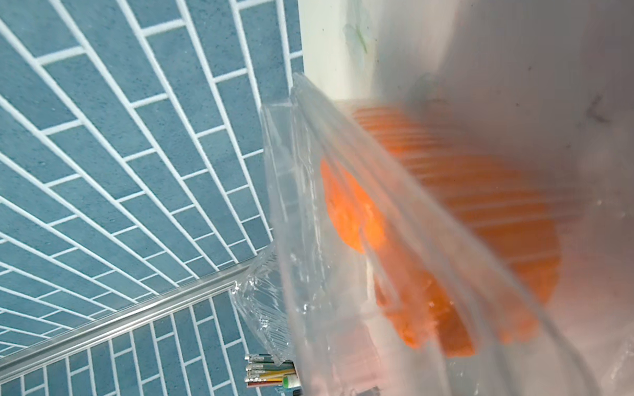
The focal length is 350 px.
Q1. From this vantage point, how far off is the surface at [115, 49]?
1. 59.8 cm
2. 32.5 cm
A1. 2.

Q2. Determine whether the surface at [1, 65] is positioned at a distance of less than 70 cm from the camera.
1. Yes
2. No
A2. 1.

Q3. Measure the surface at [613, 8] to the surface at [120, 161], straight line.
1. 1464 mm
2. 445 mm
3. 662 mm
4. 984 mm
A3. 2.

